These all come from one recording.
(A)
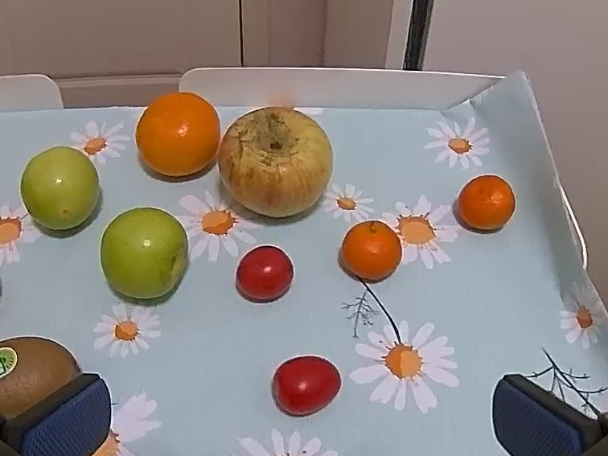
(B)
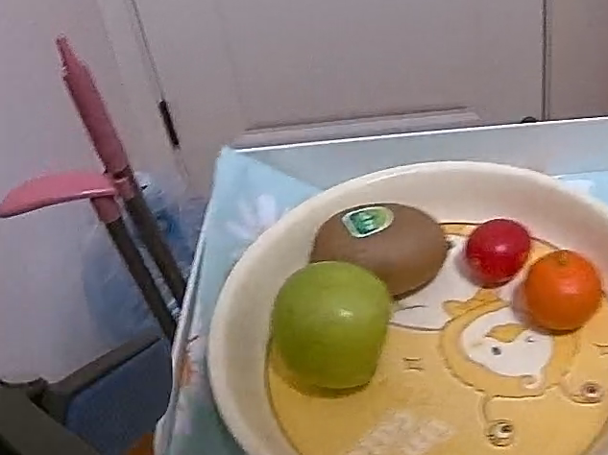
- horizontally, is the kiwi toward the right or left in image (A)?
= left
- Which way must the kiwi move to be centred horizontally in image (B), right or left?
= left
